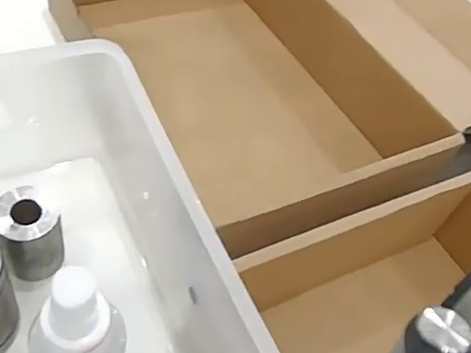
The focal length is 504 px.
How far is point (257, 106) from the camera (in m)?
0.436
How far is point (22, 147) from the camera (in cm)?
35.1
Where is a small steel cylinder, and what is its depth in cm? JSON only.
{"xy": [26, 234], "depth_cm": 28.1}
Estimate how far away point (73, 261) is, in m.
0.329
